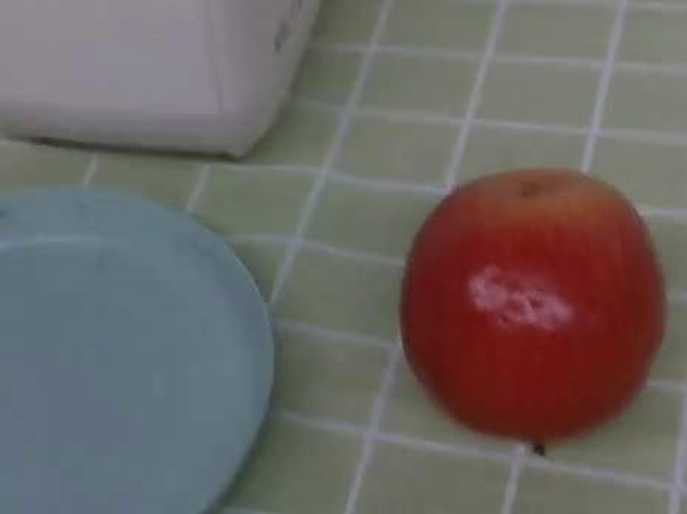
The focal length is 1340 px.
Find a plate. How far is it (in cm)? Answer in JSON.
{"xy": [2, 415], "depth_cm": 47.1}
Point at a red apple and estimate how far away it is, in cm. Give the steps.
Location: (534, 294)
Endpoints: (533, 170), (533, 443)
Size in pixels = 443 - 170 = 273 px
Real size ~ 8.1 cm
Distance from the camera = focal length * real size / size in pixels = 1340 * 8.1 / 273 = 39.8 cm
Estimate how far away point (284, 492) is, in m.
0.436
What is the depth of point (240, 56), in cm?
47.6
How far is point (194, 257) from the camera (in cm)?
49.2
